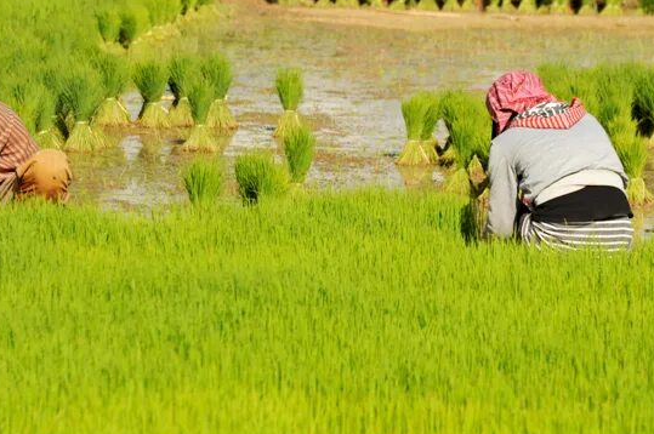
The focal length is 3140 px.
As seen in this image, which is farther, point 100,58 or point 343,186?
point 100,58

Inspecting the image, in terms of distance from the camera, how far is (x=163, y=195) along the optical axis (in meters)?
14.8

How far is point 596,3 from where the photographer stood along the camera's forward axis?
32449 mm

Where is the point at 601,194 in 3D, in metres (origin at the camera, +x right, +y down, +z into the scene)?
(0.89, -0.07, 10.17)

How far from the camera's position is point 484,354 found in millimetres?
8202

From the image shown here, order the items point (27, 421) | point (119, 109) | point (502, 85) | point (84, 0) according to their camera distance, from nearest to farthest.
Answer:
point (27, 421), point (502, 85), point (119, 109), point (84, 0)

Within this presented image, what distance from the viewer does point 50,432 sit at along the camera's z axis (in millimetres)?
6906

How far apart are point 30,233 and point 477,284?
1.77 meters

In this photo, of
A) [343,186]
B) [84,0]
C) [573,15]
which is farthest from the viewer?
[573,15]

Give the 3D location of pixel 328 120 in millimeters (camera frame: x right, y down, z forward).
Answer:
(7, -579, 18872)

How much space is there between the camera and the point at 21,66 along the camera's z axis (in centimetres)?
1774

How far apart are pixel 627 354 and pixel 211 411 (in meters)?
1.44

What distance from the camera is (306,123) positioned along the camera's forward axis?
1861 cm

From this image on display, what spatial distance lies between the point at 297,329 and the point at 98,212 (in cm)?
306

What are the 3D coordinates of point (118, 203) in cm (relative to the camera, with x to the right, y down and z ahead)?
(-96, -6, 1450)

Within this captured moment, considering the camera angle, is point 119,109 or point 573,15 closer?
point 119,109

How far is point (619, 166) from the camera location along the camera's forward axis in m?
10.3

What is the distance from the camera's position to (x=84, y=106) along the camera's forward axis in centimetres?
1679

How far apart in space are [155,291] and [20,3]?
14367 mm

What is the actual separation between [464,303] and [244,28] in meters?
19.3

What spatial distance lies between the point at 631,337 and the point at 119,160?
833 cm

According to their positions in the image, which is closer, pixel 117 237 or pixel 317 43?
pixel 117 237

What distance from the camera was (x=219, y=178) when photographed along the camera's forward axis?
12853 millimetres
